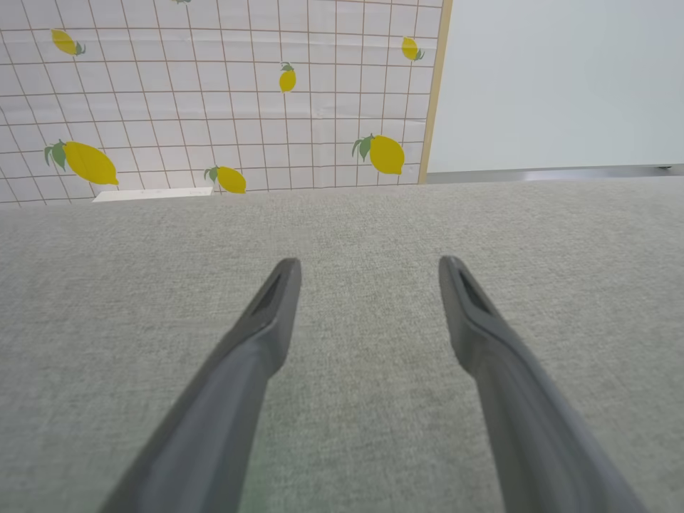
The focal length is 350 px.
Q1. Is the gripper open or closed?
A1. The gripper is open.

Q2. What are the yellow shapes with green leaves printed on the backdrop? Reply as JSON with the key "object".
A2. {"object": "lemons"}

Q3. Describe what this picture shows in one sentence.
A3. Two dark gripper fingers reach over an empty grey surface, with a lemon-print grid panel and a plain white panel standing behind it.

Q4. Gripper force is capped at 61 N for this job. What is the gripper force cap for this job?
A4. 61 N

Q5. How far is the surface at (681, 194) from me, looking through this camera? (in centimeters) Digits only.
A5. 26.2

